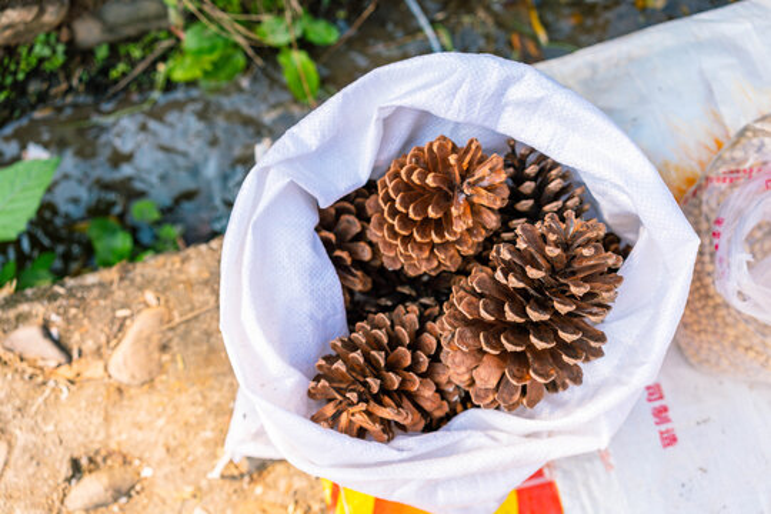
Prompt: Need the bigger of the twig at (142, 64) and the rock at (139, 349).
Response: the twig

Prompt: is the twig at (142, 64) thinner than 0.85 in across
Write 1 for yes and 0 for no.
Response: 1

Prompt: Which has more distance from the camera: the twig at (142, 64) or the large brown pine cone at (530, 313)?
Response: the twig

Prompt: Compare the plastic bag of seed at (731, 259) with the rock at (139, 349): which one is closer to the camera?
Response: the plastic bag of seed

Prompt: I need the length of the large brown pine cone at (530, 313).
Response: 5.9 in

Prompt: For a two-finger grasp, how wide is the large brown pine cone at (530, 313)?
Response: 4.1 in

